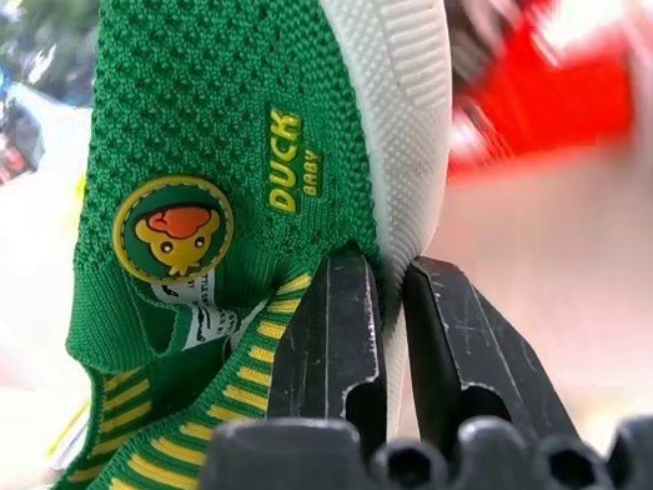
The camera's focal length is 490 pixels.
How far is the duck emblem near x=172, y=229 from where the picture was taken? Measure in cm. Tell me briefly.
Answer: Roughly 10.6 centimeters.
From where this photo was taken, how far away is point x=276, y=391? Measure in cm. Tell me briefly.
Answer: Around 6.2 centimeters.
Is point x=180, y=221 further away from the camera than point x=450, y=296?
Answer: yes
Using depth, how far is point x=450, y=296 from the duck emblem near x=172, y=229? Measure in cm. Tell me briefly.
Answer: roughly 6.1 centimeters
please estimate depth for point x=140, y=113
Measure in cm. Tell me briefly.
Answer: Around 8.9 centimeters.
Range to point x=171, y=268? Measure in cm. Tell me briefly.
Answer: Depth: 11.1 centimeters.
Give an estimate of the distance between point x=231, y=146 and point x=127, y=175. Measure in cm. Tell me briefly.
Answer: About 2.0 centimeters apart.
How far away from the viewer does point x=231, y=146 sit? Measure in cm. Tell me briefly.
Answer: Looks like 9.9 centimeters.
